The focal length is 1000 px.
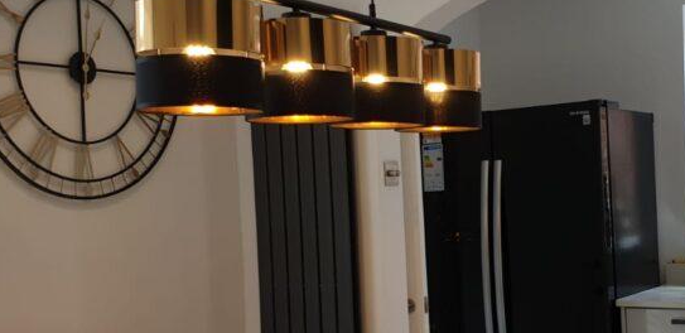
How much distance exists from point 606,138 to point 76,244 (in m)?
2.20

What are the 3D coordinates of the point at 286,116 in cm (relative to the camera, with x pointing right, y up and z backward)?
(-10, 9, -184)

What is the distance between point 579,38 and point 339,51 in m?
3.42

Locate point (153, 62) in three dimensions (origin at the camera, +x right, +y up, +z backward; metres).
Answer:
(-0.29, 0.16, -1.57)

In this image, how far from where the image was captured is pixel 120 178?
11.4ft

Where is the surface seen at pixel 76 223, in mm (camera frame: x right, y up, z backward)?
(-857, -188, -3313)

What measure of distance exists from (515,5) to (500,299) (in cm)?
166

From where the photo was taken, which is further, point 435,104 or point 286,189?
point 286,189

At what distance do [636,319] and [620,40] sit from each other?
146 centimetres

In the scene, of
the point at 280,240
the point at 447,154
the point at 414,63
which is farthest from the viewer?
the point at 447,154

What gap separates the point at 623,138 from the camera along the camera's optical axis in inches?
172

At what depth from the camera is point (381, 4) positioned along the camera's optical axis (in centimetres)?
356

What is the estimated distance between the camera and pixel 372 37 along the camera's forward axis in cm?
202

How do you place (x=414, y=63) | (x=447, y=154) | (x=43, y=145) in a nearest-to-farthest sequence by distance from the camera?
(x=414, y=63) → (x=43, y=145) → (x=447, y=154)

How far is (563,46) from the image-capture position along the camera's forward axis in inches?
198

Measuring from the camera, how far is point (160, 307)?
11.8 ft

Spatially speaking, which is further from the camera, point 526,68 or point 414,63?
point 526,68

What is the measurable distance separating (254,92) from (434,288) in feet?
10.1

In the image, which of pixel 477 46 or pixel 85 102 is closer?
pixel 85 102

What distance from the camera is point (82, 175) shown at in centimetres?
333

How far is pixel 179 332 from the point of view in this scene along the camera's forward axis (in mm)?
3661

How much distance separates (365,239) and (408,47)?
65.0 inches

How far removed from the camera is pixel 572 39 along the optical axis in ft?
16.4
